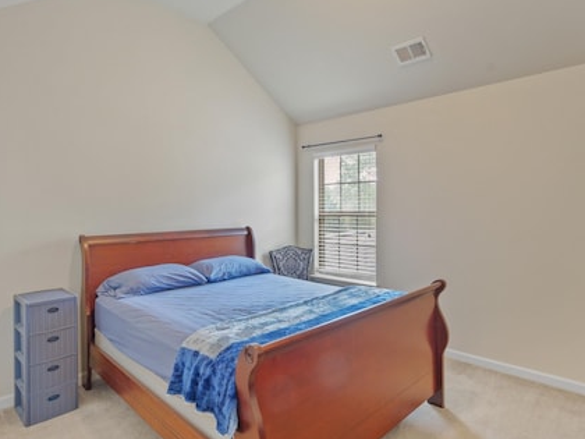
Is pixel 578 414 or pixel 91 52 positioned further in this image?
pixel 91 52

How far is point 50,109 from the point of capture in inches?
118

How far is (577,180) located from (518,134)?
0.56m

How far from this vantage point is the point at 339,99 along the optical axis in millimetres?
4077

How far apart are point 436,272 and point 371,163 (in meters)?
1.34

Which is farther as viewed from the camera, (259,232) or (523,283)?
(259,232)

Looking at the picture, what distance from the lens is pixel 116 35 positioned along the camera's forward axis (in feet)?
10.8

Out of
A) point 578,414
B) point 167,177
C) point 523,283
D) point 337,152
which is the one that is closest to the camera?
point 578,414

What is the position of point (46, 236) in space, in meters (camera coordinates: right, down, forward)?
(-1.80, 0.12, 3.02)

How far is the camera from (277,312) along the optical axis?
244cm

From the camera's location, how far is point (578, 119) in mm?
2659

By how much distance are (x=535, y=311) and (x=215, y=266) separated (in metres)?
2.67

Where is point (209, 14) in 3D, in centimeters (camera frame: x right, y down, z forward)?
(-78, -197, 371)

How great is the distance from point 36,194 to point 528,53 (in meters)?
3.77

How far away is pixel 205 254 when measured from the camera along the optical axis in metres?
3.89

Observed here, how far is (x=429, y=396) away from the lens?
2.59 m

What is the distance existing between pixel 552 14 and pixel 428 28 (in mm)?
842

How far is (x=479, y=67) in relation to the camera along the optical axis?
3.02 metres

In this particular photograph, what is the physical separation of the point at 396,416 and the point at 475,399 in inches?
33.4

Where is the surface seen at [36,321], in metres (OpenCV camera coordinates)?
(-1.61, 0.64, 2.63)

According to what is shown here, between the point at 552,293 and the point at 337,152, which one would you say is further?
the point at 337,152

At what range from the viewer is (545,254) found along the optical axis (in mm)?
2881

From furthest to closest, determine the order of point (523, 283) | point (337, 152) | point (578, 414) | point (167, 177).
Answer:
1. point (337, 152)
2. point (167, 177)
3. point (523, 283)
4. point (578, 414)
